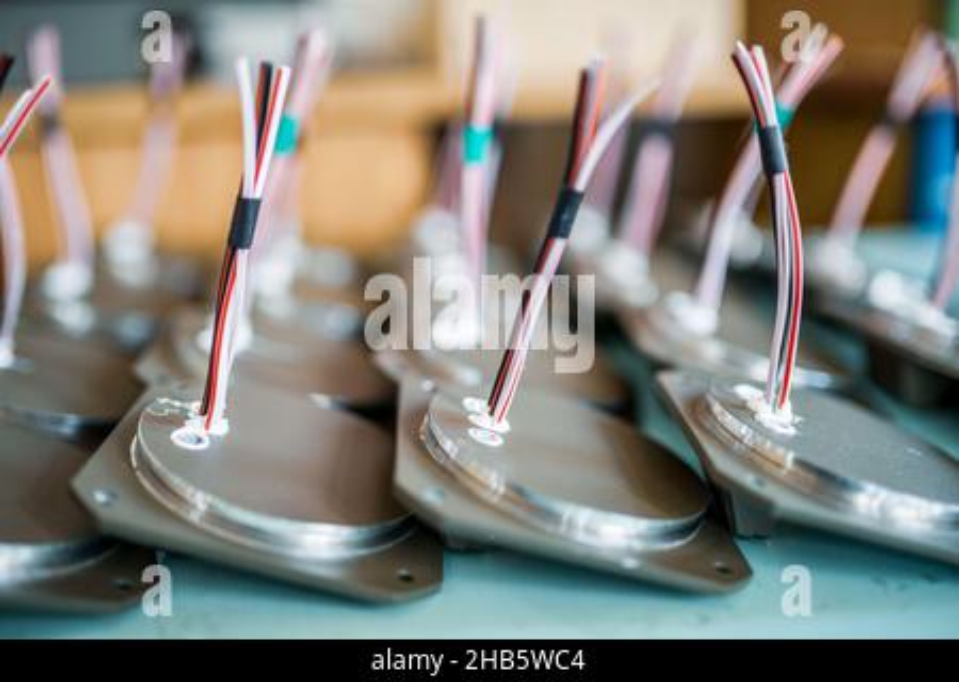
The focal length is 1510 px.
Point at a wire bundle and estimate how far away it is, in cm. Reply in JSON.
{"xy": [241, 235], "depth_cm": 40.4}
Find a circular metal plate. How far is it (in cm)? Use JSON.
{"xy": [567, 469], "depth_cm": 40.3}
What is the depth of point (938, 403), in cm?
50.4
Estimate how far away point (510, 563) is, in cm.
40.1
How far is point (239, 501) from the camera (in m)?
0.379
